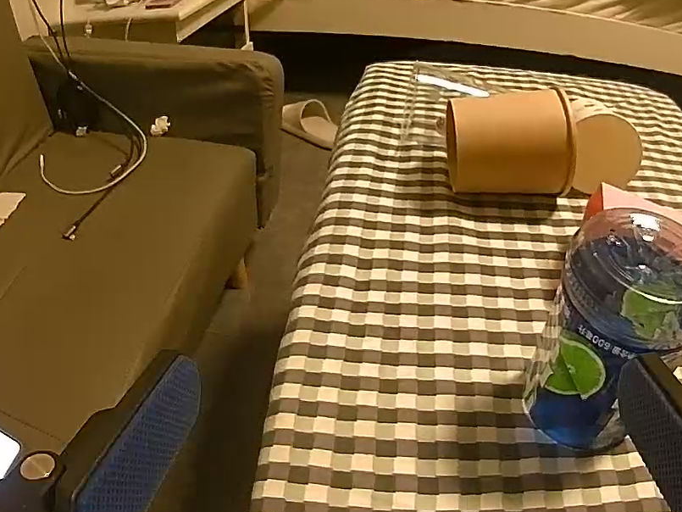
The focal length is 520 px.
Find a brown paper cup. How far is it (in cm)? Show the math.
Location: (504, 143)
Endpoints: (446, 141), (572, 141)
Size in the image = 572 − 446 = 126 px
Physical size ≈ 9.2 cm
Distance from the camera = focal length × physical size / size in the image = 520 × 9.2 / 126 = 38.0 cm
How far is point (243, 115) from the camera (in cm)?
85.0
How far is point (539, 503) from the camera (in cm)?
21.3
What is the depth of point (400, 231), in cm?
36.9
